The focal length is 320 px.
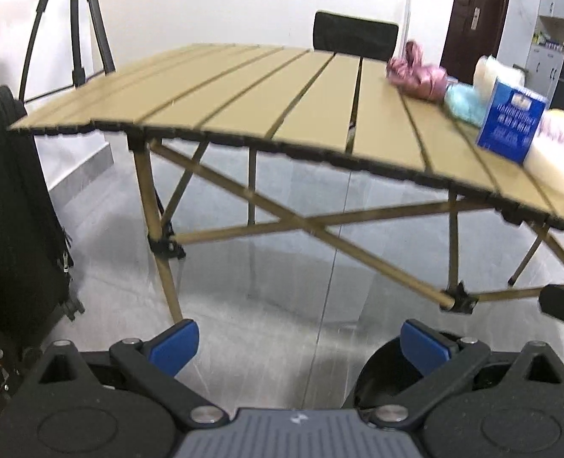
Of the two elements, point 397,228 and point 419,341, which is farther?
point 397,228

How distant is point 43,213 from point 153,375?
595mm

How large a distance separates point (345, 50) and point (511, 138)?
1156mm

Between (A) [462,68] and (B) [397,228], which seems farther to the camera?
(A) [462,68]

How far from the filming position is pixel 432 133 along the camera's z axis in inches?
10.47

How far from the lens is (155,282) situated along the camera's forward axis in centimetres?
72.9

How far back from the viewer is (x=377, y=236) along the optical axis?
904mm

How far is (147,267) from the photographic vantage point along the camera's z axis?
76.1cm

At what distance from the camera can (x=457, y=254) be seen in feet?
1.240

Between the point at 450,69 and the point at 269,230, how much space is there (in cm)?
407.0

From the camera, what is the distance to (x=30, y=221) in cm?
44.8

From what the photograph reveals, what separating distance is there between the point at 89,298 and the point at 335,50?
1270mm

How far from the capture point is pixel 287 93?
0.317m

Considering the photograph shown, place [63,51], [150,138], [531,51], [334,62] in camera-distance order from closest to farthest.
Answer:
[150,138] → [334,62] → [63,51] → [531,51]

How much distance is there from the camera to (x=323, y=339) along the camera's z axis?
0.638m

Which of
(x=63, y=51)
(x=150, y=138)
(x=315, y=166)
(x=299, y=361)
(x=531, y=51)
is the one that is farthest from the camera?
(x=531, y=51)

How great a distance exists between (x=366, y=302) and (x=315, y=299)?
0.409ft

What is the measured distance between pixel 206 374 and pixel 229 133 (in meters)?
0.498

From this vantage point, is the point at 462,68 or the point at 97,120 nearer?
the point at 97,120

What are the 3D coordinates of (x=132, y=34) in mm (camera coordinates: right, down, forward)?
(-1065, -1367, 1736)

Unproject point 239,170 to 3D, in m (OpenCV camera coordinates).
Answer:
(-0.155, -0.215, 1.149)

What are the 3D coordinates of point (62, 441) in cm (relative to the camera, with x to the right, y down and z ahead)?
(-4.3, 3.9, 3.9)

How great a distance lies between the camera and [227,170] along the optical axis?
114.3 centimetres
